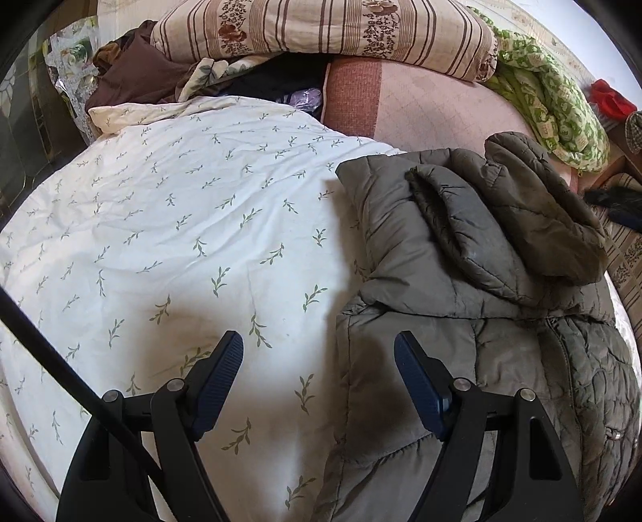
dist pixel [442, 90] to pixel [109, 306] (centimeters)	62
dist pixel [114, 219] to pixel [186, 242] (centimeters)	12
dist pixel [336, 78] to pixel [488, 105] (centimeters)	35
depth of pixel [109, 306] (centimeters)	15
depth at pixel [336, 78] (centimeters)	39
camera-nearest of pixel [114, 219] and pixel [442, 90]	pixel [114, 219]
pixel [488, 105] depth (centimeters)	37
